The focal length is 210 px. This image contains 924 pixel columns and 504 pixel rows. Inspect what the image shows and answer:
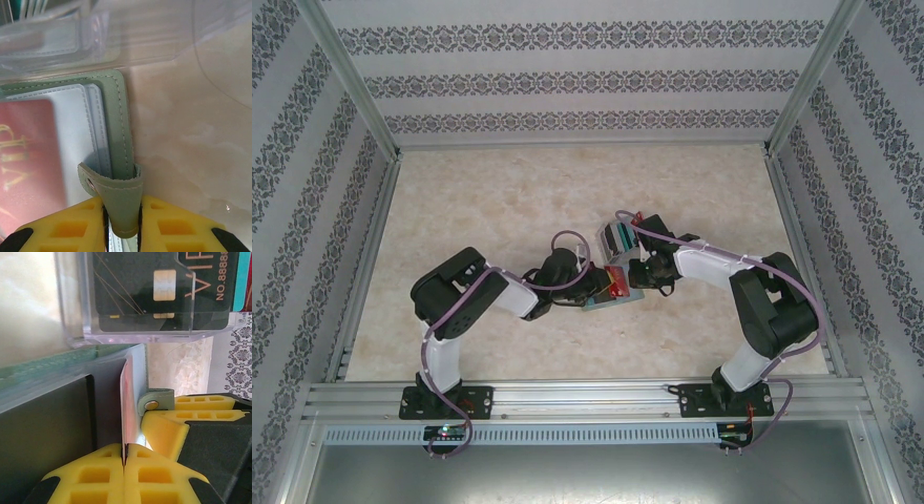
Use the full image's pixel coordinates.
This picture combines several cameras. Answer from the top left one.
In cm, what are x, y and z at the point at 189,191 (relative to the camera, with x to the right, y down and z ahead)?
(2.8, 2.9, 9.1)

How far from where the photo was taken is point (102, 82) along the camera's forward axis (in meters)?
0.09

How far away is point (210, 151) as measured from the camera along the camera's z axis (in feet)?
0.28

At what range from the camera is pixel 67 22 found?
85 mm

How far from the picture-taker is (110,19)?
0.266ft

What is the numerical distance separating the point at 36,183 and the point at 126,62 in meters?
0.07

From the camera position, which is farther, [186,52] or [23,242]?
[186,52]

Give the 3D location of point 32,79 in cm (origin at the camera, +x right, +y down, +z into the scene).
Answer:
(-4.3, -2.1, 9.4)

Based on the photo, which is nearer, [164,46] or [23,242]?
[23,242]

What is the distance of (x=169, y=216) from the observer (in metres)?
0.07

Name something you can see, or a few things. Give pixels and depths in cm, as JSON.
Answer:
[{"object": "opened card holder", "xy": [121, 121], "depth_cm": 8.7}, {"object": "snap strap", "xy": [111, 184], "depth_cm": 7.8}]

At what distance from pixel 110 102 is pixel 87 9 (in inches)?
1.49

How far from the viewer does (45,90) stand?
87 millimetres

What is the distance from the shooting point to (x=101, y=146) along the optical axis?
8.7 cm

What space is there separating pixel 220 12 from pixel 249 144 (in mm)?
51

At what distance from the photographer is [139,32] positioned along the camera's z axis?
0.265 ft

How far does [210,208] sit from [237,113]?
0.04m
